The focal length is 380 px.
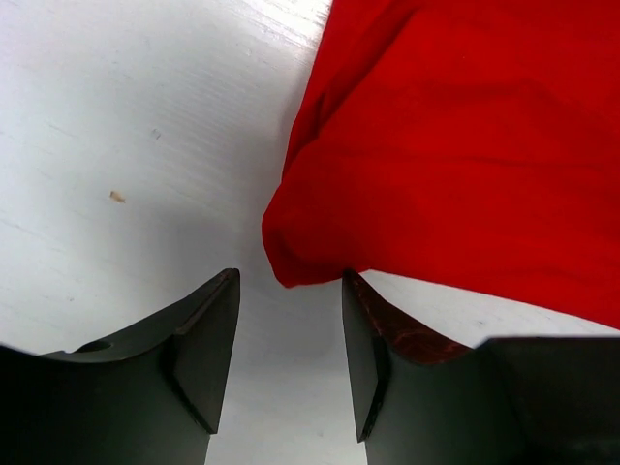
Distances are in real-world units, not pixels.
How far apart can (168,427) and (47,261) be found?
0.117 meters

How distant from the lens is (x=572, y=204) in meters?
0.139

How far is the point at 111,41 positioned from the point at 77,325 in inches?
4.73

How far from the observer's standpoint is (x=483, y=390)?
0.038m

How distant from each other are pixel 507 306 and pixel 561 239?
3.5 centimetres

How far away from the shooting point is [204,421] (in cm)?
10.0

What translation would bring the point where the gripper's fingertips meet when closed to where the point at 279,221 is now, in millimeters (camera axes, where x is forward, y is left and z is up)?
(-5, 3, 22)

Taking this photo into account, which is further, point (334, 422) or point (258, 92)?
point (334, 422)

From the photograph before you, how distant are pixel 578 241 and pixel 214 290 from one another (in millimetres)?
137

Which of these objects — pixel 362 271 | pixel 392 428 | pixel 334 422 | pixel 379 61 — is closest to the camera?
pixel 392 428

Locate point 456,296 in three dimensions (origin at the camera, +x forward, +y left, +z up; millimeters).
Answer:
(160, -65, -26)

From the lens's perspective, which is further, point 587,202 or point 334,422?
point 334,422

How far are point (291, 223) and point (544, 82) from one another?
98 mm

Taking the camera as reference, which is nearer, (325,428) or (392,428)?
(392,428)

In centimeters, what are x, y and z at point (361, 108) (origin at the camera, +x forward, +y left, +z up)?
(12.8, -2.0, 4.3)

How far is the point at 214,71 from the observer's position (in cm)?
12.7

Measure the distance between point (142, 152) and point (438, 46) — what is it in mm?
108

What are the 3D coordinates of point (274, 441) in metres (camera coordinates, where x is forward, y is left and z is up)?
(0.196, 0.015, -0.107)

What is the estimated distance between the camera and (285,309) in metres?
0.164

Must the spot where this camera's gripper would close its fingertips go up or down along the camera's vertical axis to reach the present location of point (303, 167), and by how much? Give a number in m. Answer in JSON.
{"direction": "up", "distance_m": 0.041}

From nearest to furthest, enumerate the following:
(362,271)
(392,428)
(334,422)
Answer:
1. (392,428)
2. (362,271)
3. (334,422)

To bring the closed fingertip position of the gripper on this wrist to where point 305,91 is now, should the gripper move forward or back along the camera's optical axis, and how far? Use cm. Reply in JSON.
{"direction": "back", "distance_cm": 2.1}

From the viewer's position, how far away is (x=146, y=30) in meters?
0.123

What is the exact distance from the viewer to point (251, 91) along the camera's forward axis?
0.425 ft

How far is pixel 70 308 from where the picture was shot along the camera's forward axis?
0.166 meters

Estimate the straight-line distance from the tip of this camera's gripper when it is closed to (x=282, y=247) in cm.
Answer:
1.3

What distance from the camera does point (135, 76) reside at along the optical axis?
12.8 cm
